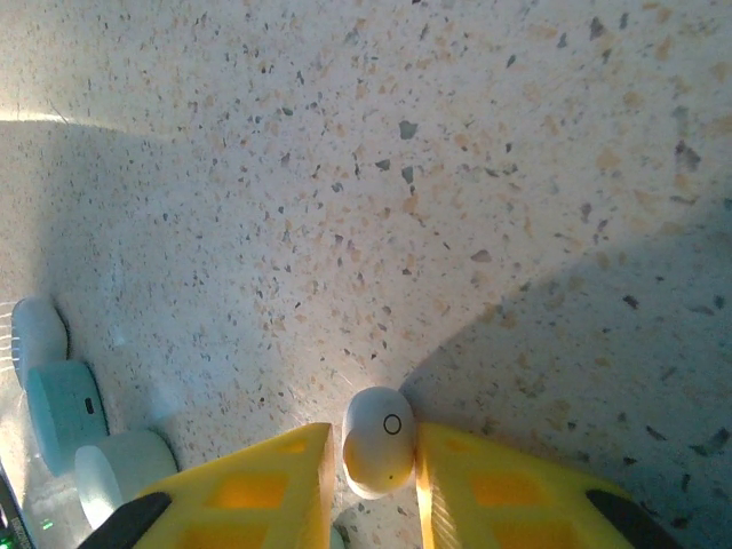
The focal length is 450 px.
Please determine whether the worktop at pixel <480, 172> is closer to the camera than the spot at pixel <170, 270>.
Yes

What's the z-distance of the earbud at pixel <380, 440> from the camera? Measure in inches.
3.5

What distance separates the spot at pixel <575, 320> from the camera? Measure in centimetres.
7.4

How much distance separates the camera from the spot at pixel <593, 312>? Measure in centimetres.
7.2

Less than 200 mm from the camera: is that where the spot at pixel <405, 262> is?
Yes

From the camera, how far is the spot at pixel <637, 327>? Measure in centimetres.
6.8

